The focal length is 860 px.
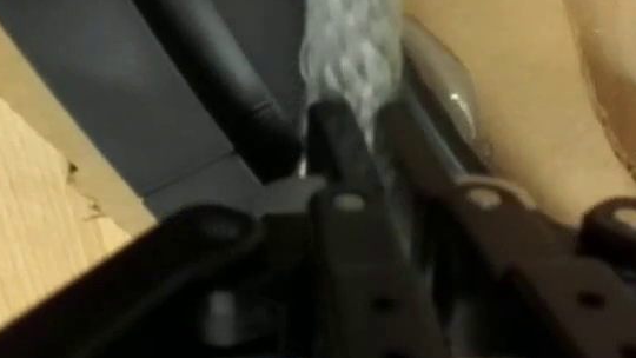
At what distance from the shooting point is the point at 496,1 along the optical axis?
27.5cm

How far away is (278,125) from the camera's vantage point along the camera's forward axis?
19.4cm

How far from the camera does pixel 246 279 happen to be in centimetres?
11.7

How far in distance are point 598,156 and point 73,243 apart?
19.8 cm

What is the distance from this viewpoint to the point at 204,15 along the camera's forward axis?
18.2 centimetres

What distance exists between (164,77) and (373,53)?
0.159 feet

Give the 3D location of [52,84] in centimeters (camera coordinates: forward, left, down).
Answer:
(18.9, 6.0, -2.1)

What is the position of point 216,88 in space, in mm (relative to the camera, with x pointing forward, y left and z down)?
(190, 23, -20)

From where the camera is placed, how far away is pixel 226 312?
11.6 cm

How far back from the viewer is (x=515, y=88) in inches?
11.51

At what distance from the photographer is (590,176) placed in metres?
0.31

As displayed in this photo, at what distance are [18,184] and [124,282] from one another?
233mm

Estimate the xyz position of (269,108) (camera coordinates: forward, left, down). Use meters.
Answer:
(0.192, 0.011, -0.016)

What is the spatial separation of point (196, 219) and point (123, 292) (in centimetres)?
2.0

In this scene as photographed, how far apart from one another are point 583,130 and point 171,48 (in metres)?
0.17

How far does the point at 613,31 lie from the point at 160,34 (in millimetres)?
167

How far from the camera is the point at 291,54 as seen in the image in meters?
0.18

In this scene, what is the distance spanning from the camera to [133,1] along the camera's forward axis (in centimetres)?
17.8

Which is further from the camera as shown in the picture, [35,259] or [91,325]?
[35,259]
